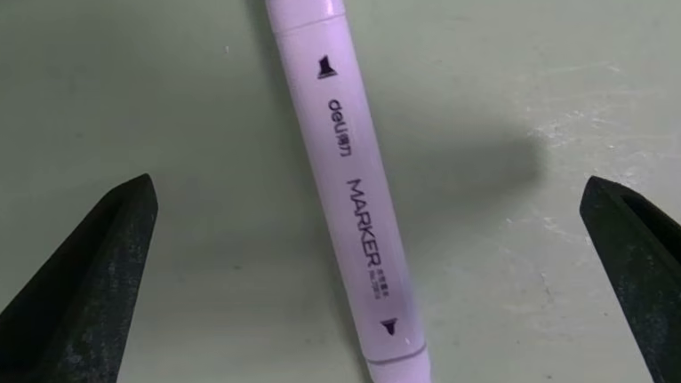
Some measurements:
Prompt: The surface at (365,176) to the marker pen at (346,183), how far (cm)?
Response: Around 0.5 cm.

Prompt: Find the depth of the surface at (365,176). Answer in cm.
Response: About 12.6 cm.

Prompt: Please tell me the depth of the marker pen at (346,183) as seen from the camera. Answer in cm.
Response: 12.6 cm from the camera.

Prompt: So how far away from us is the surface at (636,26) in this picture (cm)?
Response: It's roughly 13.7 cm from the lens.

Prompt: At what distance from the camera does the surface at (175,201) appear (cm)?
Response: The camera is 14.1 cm from the surface at (175,201).

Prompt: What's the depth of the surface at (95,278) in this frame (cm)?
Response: The camera is 8.8 cm from the surface at (95,278).

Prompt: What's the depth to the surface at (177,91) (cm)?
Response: Approximately 13.4 cm.

